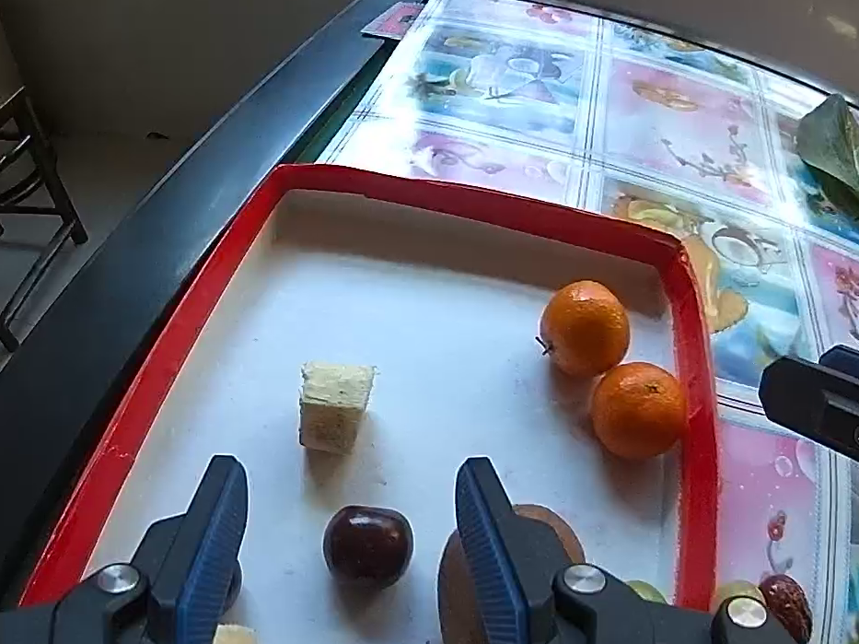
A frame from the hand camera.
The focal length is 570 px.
estimated depth of the dark cherry near [369, 543]: 0.155 m
straight-line distance the dark cherry near [369, 543] to the tray near [421, 280]: 0.124 m
the dark cherry near [369, 543] width: 0.026 m
